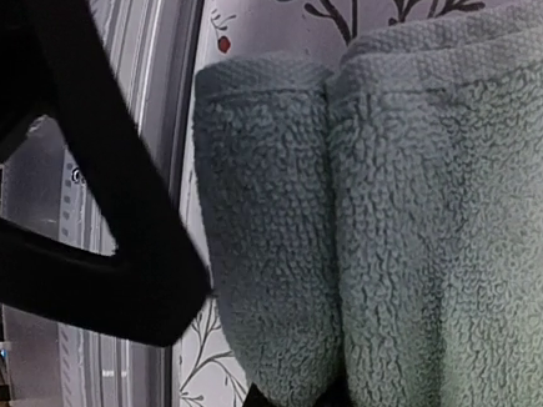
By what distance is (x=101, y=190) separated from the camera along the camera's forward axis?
0.063m

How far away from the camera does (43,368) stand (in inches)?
13.63

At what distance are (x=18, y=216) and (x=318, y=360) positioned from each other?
46.5 cm

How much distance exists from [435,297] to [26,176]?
1.432 feet

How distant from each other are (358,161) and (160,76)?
0.144m

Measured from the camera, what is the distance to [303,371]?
83 millimetres

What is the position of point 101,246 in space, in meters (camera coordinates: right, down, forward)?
(-0.093, 0.024, 0.220)

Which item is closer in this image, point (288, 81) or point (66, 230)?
point (288, 81)

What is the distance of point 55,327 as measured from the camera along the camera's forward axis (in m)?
0.298

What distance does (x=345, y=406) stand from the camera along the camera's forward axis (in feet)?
0.260

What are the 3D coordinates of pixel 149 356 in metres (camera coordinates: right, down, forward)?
(-0.062, 0.078, 0.202)

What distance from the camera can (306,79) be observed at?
0.272ft

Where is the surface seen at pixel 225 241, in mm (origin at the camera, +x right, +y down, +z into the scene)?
(-10, 8, 88)

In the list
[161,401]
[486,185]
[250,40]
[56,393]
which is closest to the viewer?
[486,185]

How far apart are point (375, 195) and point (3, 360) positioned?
767mm

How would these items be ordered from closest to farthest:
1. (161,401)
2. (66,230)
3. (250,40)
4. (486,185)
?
1. (486,185)
2. (250,40)
3. (161,401)
4. (66,230)

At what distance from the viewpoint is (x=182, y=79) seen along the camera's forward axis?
19.7cm

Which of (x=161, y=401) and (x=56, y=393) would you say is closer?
(x=161, y=401)

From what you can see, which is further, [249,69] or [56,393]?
[56,393]

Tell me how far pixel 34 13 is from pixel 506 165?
0.273 feet

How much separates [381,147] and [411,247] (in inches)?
0.78

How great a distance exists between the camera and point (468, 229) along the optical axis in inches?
2.99

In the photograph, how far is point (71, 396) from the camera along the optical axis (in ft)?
0.894
